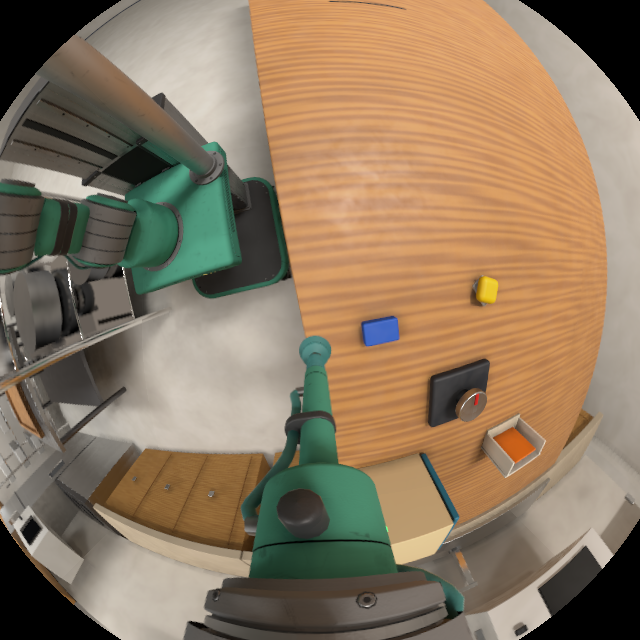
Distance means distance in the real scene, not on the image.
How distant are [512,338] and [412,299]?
0.993 ft

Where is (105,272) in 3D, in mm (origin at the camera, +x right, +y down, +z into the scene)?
(-1162, -257, 820)

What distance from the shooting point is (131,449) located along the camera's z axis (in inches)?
59.49

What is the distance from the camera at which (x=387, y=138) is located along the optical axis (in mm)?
299

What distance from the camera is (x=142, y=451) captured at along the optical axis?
1605 millimetres

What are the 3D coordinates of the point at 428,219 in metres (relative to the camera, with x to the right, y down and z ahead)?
(0.188, -0.174, 0.336)

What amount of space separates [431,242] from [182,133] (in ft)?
1.542

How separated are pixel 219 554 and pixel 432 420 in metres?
1.289

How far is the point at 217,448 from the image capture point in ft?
5.115

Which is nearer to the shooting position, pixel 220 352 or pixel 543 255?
pixel 543 255

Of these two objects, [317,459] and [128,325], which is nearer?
[317,459]

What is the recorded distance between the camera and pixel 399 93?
0.884 feet

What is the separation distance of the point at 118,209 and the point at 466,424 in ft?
2.802

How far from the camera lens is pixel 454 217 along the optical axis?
33.5cm

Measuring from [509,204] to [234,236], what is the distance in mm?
628

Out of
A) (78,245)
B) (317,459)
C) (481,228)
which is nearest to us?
(317,459)

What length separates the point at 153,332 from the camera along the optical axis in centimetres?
131.4

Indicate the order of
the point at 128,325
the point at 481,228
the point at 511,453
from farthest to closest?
the point at 128,325 → the point at 511,453 → the point at 481,228

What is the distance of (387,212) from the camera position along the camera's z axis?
33.3 cm

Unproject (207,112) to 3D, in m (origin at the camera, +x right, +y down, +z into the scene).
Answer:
(-0.780, -1.439, 0.962)

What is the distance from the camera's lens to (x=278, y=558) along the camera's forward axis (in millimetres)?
33

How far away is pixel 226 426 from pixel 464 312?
1711mm

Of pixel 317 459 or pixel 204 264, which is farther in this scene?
pixel 204 264
